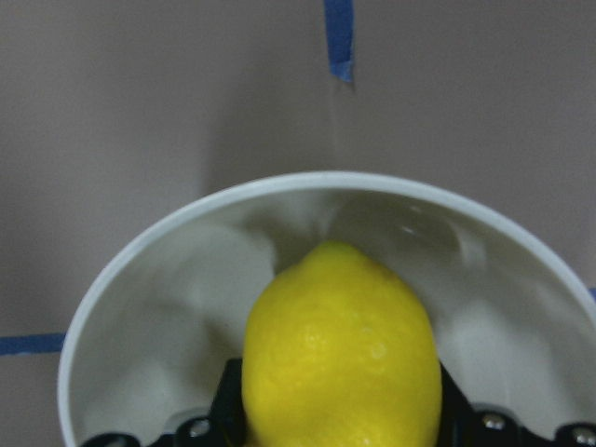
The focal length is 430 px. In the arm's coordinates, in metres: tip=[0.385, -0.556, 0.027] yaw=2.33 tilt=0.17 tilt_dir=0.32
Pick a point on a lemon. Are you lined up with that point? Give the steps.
Lemon: pixel (342, 368)
Going straight down, the gripper lands at: (331, 336)
Error right in the picture: about 0.003 m
Error up in the picture: about 0.032 m (as if seen from straight overhead; perspective puts the point's pixel below the landing spot)
Picture right, in the arm's axes = (cos(yaw), sin(yaw)) = (cos(2.33), sin(2.33)) = (-0.688, 0.725)
Picture up, in the arm's axes = (-sin(yaw), cos(yaw)) = (-0.725, -0.688)
Move = error right * picture right + error up * picture up = 0.003 * (-0.688, 0.725) + 0.032 * (-0.725, -0.688) = (-0.025, -0.020) m
Target = tip + move = (0.385, -0.556) + (-0.025, -0.020) = (0.360, -0.576) m
Length of the move = sqrt((-0.025)^2 + (-0.020)^2) = 0.032 m
Lined up (within 0.02 m)? 0.032 >= 0.02, so no
